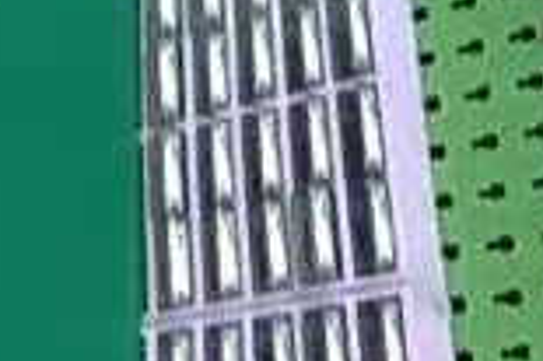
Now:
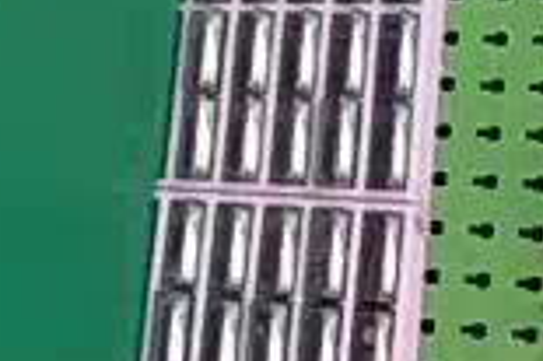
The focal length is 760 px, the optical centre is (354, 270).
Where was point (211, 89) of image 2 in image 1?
[180, 210]
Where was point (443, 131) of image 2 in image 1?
[443, 201]
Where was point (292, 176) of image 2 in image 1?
[275, 282]
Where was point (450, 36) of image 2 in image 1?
[431, 104]
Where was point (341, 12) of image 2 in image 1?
[296, 101]
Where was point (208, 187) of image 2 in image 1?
[192, 312]
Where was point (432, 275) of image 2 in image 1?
[464, 357]
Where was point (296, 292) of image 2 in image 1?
out of view
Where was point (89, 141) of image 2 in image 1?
[44, 290]
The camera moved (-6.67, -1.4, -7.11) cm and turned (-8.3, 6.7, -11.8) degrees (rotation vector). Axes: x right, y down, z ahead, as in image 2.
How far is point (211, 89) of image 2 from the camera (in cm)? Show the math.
Same point in image 1: (180, 210)
Lens distortion: small
Without the rotation = (180, 210) rotated by (8.3, -6.7, 11.8) degrees = (107, 47)
Disparity in x = 107 - 211 = -104 px
Pixels from centre = 107 - 354 = -247 px
Depth = (focal length * move right - pixels from centre * move ahead) / disparity = (760 * (-6.67) - (-247) * (-7.11)) / (-104) = (-5069.2 - 1756.17) / (-104) = -6825.37 / (-104) = 65.6 cm
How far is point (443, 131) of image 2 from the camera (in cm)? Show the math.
Same point in image 1: (443, 201)
Lens distortion: small
Without the rotation = (443, 201) rotated by (8.3, -6.7, 11.8) degrees = (379, 100)
Disparity in x = 379 - 443 = -64 px
Pixels from centre = 379 - 354 = 25 px
Depth = (focal length * move right - pixels from centre * move ahead) / disparity = (760 * (-6.67) - 25 * (-7.11)) / (-64) = (-5069.2 - (-177.75)) / (-64) = -4891.45 / (-64) = 76.4 cm
